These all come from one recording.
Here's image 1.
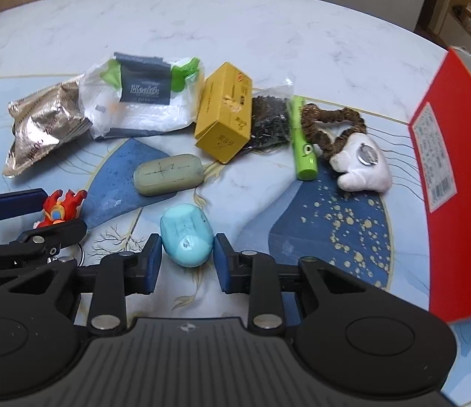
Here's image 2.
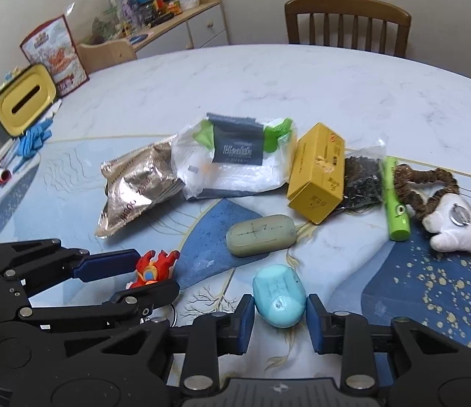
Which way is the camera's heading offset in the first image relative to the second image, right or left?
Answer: right
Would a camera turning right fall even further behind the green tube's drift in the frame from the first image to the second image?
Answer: no
